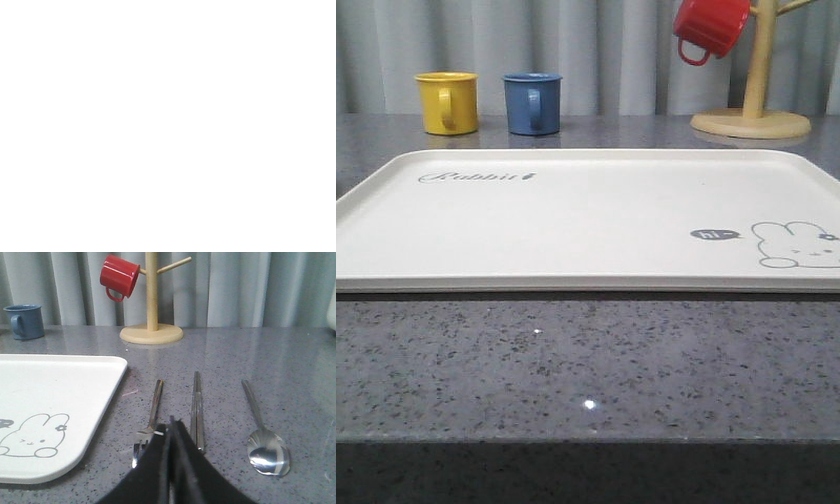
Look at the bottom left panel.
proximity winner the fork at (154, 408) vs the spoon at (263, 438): the spoon
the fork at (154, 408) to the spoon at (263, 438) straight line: 12 cm
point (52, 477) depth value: 20 cm
